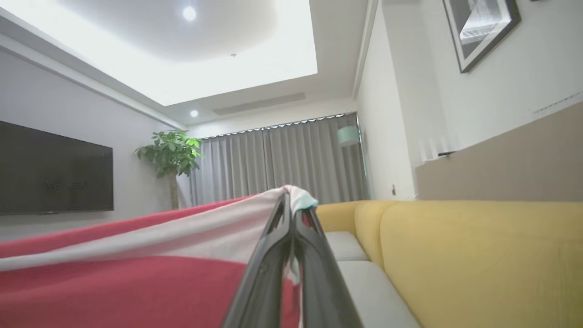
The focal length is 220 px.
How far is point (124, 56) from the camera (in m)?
2.288
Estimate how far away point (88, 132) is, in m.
2.324
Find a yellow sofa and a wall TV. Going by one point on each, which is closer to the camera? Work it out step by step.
Yellow sofa: at (455, 254), depth ≈ 49.5 cm
Wall TV: at (55, 169), depth ≈ 190.0 cm
Compare the depths: 49.5 < 190.0
Closer to the camera: yellow sofa
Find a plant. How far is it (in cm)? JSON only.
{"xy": [171, 155], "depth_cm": 302.7}
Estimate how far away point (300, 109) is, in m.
3.722
